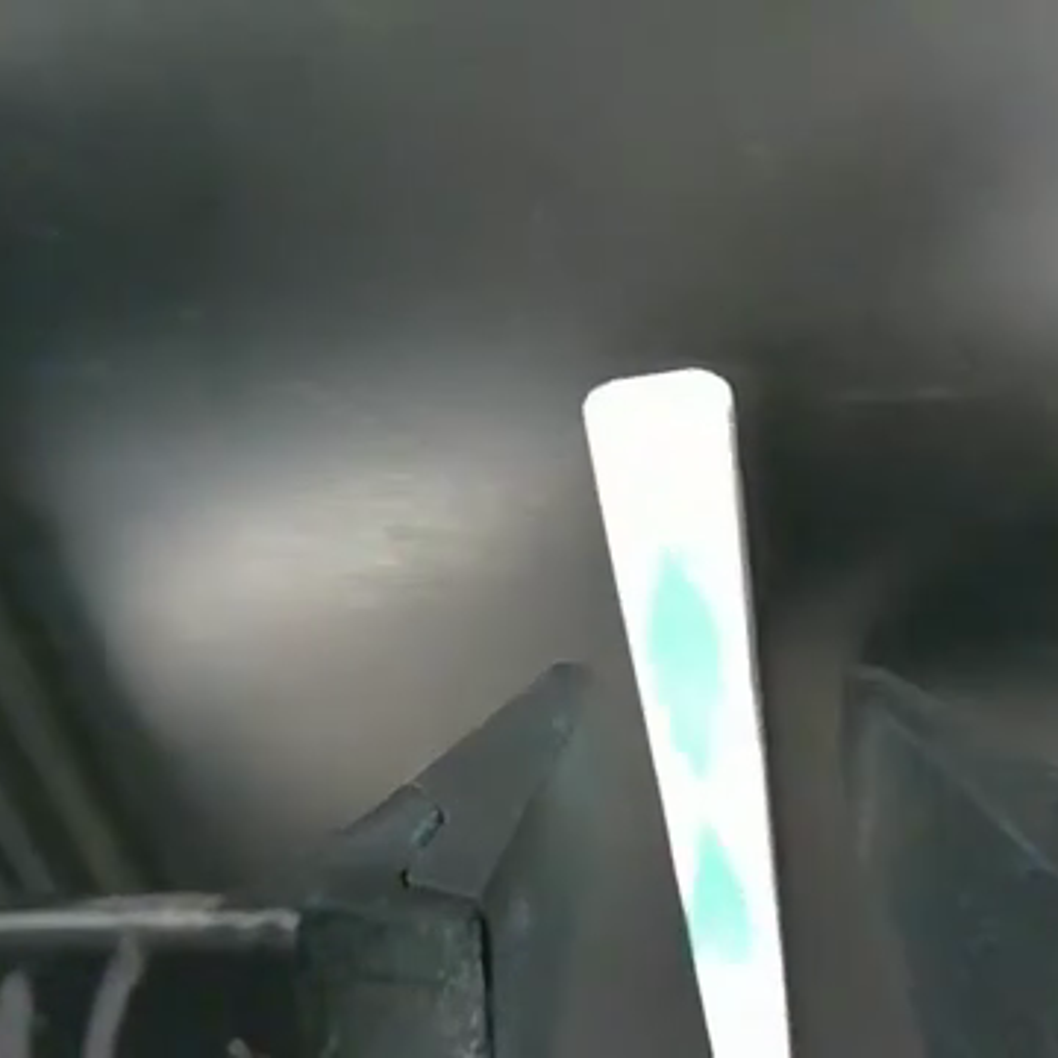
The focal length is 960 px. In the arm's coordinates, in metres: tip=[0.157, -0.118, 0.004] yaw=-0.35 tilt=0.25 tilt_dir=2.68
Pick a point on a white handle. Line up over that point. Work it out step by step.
White handle: at (683, 706)
Spot straight below the gripper: (722, 694)
Error right in the picture ≈ -0.005 m
Error up in the picture ≈ -0.002 m
Picture right, in the arm's axes = (cos(yaw), sin(yaw)) = (cos(-0.35), sin(-0.35)) = (0.939, -0.343)
Picture up, in the arm's axes = (-sin(yaw), cos(yaw)) = (0.343, 0.939)
Move = error right * picture right + error up * picture up = -0.005 * (0.939, -0.343) + (-0.002) * (0.343, 0.939) = (-0.005, 0.000) m
Goal = tip + move = (0.157, -0.118) + (-0.005, 0.000) = (0.152, -0.118) m
Length of the move = sqrt((-0.005)^2 + 0.000^2) = 0.005 m
Already lined up (within 0.02 m)? 0.005 < 0.02, so yes
